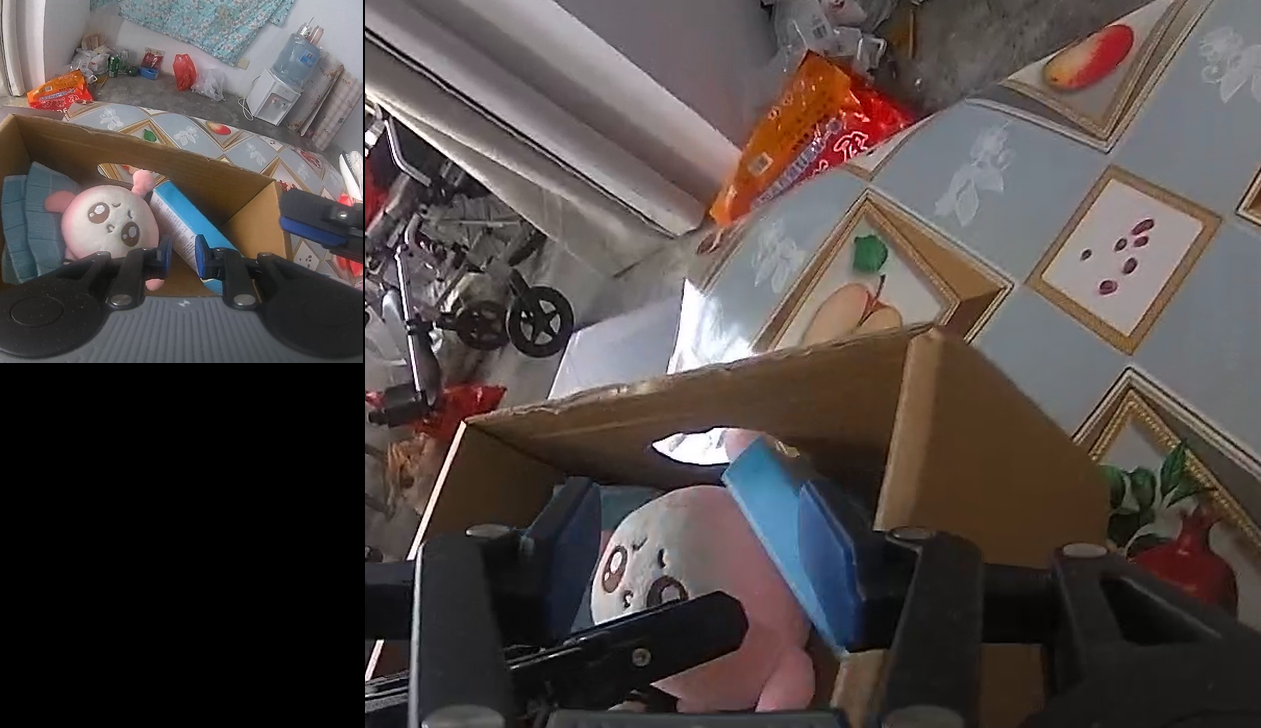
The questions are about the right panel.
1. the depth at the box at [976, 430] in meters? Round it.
0.18 metres
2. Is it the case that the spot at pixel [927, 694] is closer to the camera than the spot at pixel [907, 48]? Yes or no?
yes
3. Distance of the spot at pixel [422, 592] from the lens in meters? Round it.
0.08 metres
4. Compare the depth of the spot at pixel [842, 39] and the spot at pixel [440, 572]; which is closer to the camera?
the spot at pixel [440, 572]
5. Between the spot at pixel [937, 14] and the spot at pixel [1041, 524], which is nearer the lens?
the spot at pixel [1041, 524]
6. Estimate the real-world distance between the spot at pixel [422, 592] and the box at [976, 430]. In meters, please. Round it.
0.13 metres
